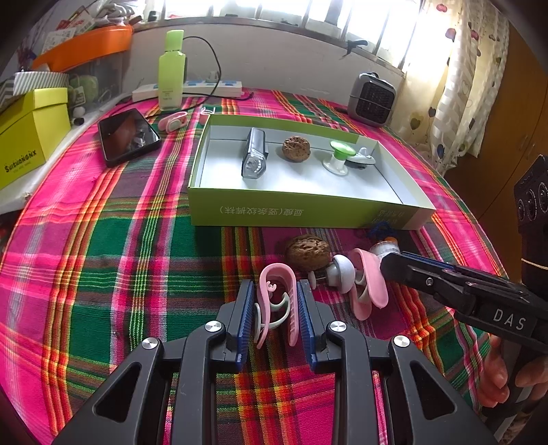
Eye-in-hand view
Prompt: Need the farther of the flashlight and the green box lid from the camera. Use a full sentence.
Response: Checking the flashlight against the green box lid, the farther from the camera turns out to be the flashlight.

Prompt: From the pink clip at [278, 298], how far is the plaid tablecloth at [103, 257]? (in centimeters) Use a full sentence.
Response: The distance from the pink clip to the plaid tablecloth is 13.0 centimetres.

Prompt: Which lies at a shorter distance from the camera: the pink clip or the green-topped knob? Use a full sentence.
Response: Looking at the pink clip and the green-topped knob, what sits nearer the lens is the pink clip.

Prompt: Quick check: width of the walnut? (in centimeters) Use a full sentence.
Response: A grasp on the walnut requires a jaw opening of about 2.9 centimetres.

